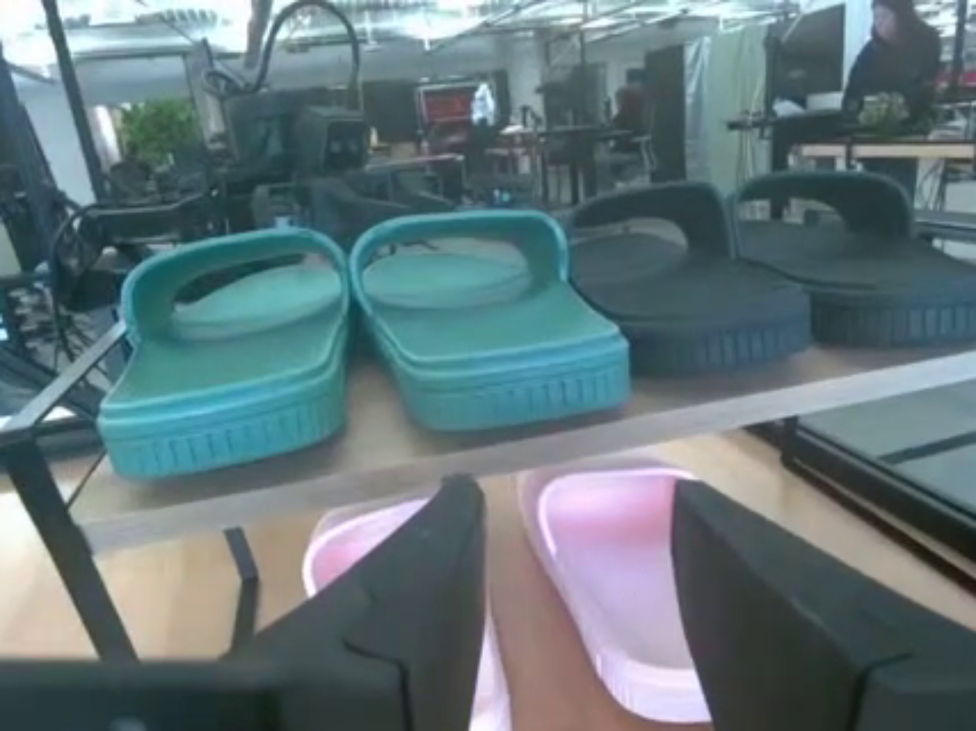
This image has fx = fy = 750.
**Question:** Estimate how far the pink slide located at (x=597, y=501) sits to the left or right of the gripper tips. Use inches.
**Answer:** right: 1.8 inches

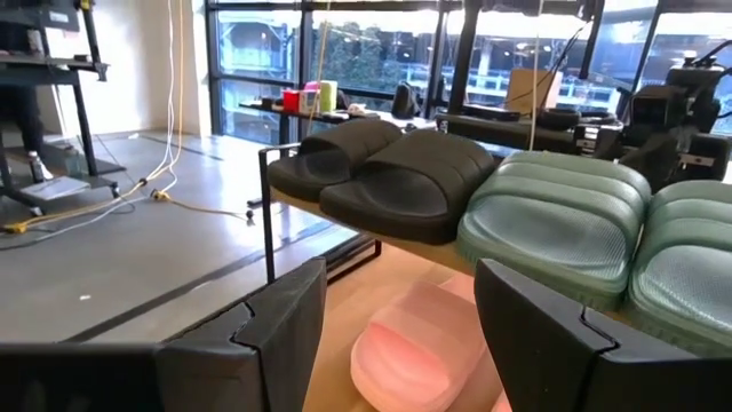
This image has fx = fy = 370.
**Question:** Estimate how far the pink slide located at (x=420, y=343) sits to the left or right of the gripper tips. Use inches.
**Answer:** right: 1.3 inches

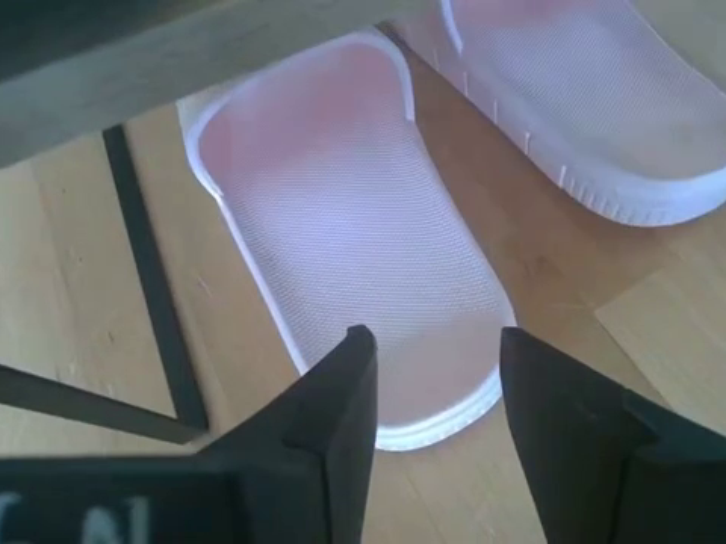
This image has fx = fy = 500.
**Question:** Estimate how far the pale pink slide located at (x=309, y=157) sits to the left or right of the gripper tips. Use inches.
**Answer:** left: 2.0 inches

